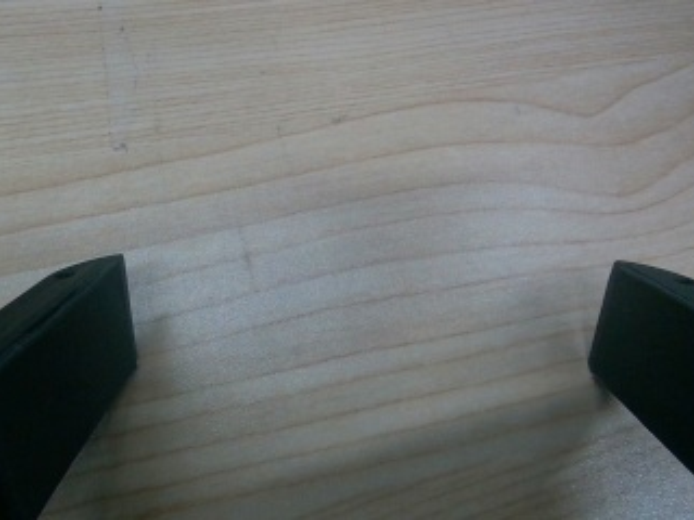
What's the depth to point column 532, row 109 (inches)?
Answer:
Approximately 5.1 inches.
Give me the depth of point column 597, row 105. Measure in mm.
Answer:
Approximately 132 millimetres.
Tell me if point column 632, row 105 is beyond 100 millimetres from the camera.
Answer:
Yes.
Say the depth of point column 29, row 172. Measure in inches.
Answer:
Approximately 4.5 inches.
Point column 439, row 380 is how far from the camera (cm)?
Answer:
Approximately 9.9 centimetres.
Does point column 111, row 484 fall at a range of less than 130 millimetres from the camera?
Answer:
Yes.
